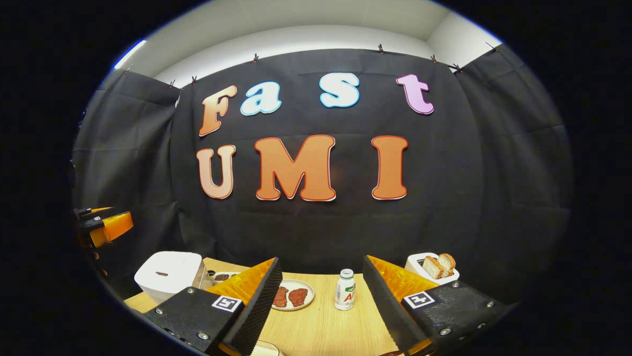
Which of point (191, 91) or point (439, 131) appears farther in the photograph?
point (191, 91)

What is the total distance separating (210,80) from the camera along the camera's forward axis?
0.772m

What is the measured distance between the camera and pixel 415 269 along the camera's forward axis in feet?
1.269

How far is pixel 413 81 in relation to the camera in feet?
2.174

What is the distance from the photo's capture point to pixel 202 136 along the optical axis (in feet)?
2.569

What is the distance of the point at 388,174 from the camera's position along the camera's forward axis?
66.4 centimetres

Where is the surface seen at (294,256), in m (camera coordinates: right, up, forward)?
(-0.103, -0.412, 0.712)

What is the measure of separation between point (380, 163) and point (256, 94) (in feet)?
2.338

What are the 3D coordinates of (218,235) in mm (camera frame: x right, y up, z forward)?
(-527, -346, 763)

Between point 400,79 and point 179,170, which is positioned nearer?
point 400,79

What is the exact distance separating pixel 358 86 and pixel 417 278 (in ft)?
2.811

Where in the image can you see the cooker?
(168, 274)

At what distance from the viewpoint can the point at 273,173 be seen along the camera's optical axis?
28.67 inches

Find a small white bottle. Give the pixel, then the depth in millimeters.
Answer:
[345, 290], 366 millimeters

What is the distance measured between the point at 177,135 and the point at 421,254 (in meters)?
1.441

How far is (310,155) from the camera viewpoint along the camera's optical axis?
0.708 m

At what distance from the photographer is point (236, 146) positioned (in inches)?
29.57

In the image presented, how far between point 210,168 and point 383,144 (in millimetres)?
847
